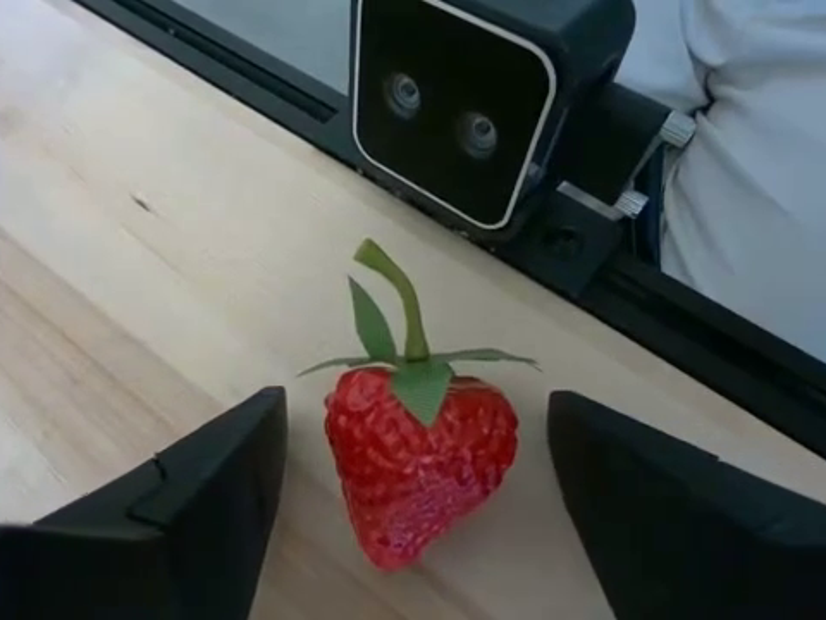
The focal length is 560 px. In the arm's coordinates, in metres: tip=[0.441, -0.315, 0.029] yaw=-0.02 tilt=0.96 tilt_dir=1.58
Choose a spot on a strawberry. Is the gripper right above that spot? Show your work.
Strawberry: at (419, 455)
Spot straight below the gripper: (419, 412)
Offset right in the picture ≈ -0.002 m
Offset up in the picture ≈ -0.018 m
Picture right, in the arm's axes = (cos(yaw), sin(yaw)) = (cos(-0.02), sin(-0.02)) = (1.000, -0.020)
Picture up, in the arm's axes = (-sin(yaw), cos(yaw)) = (0.020, 1.000)
Move = offset right × picture right + offset up × picture up = -0.002 × (1.000, -0.020) + (-0.018) × (0.020, 1.000) = (-0.002, -0.018) m
Goal = tip + move = (0.441, -0.315) + (-0.002, -0.018) = (0.439, -0.333) m
Distance to move = √((-0.002)² + (-0.018)²) = 0.018 m
Lined up (within 0.02 m)? 0.018 < 0.02, so yes
